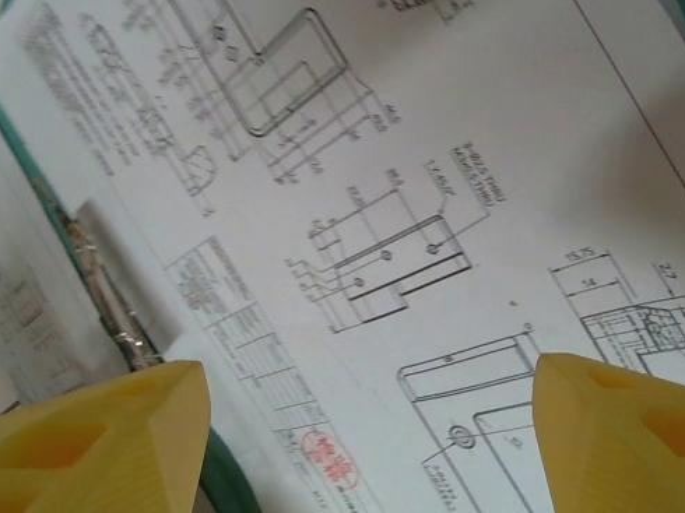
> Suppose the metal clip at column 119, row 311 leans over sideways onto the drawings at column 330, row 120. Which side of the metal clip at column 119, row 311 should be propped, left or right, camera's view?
right
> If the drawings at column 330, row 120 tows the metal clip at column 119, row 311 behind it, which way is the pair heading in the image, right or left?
right
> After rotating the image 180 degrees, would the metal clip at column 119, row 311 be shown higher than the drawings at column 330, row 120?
yes
